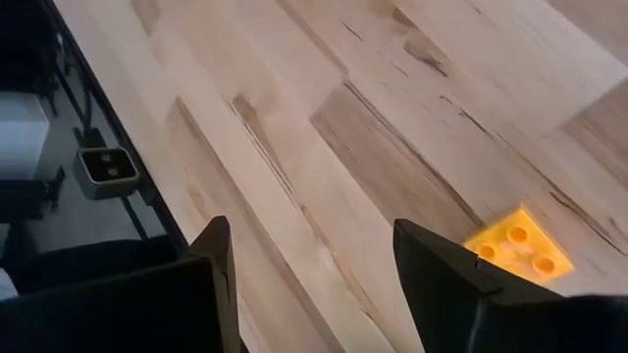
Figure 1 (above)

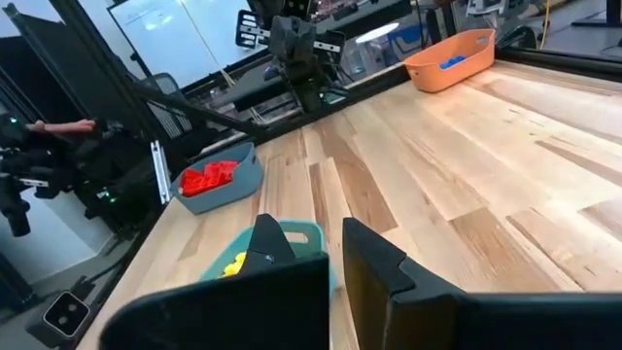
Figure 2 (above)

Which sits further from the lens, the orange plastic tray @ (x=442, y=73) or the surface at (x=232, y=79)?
surface at (x=232, y=79)
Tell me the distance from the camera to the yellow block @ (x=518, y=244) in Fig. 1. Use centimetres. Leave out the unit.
14.5
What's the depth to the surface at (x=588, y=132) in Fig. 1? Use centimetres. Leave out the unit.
14.3
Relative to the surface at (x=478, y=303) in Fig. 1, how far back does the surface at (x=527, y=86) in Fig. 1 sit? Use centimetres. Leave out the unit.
9.3
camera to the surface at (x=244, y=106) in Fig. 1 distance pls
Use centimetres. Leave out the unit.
25.3
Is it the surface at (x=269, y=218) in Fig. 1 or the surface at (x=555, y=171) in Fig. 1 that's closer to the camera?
surface at (x=555, y=171) in Fig. 1
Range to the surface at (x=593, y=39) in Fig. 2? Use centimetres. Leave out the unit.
245.2
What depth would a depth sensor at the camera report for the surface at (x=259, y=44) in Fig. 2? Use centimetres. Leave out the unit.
53.0
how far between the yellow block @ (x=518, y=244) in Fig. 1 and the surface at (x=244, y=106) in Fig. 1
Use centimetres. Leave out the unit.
20.5
